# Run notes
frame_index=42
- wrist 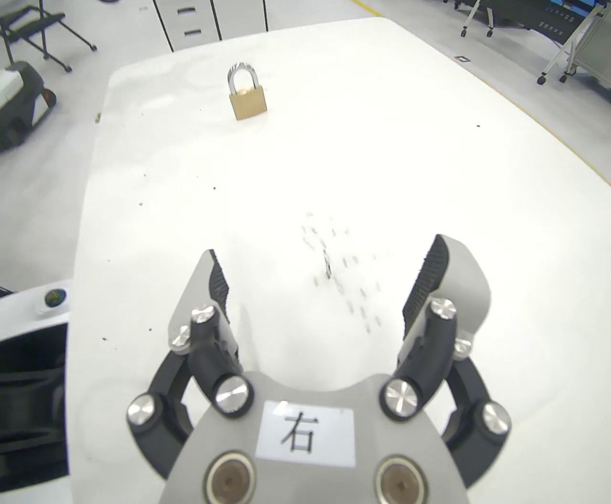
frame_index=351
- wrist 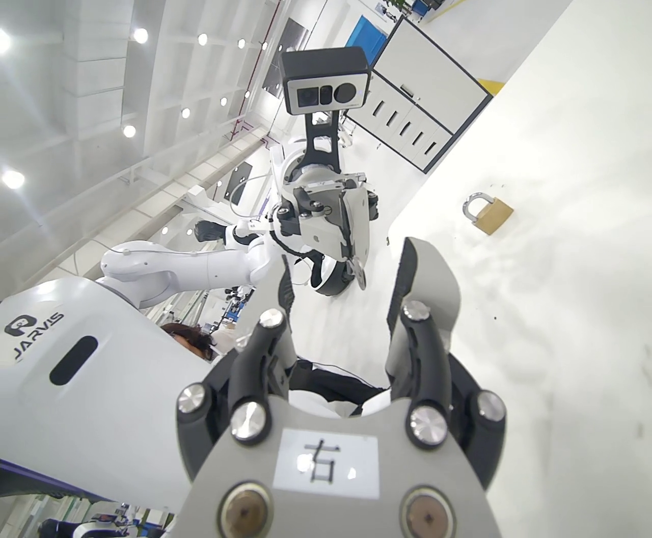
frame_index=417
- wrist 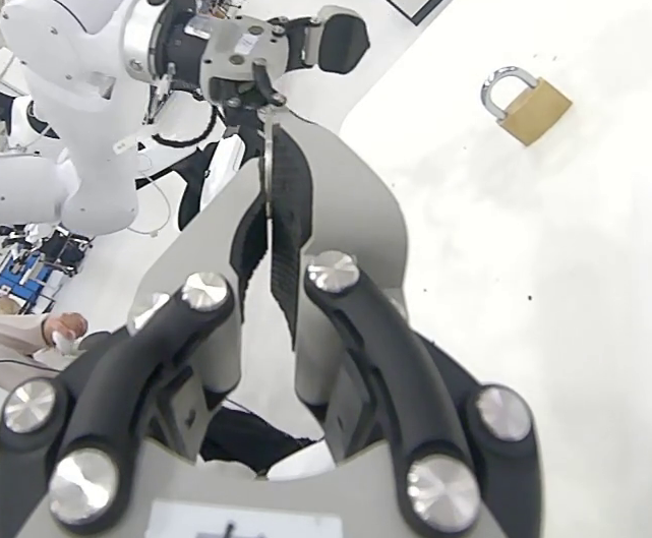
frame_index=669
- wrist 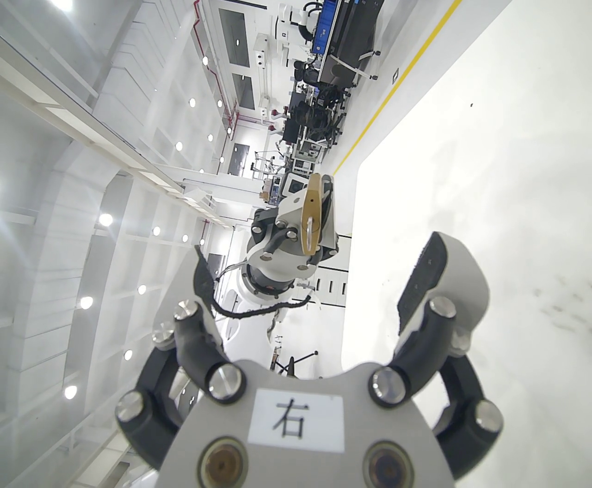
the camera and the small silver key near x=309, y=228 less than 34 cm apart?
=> yes
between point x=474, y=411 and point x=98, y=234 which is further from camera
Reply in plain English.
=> point x=98, y=234
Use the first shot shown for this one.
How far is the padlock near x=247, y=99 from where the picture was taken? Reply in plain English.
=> The camera is 29.3 cm from the padlock near x=247, y=99.
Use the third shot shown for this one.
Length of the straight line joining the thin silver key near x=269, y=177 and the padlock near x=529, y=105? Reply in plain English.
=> ~30.2 cm
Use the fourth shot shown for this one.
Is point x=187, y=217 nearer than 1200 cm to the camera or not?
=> yes
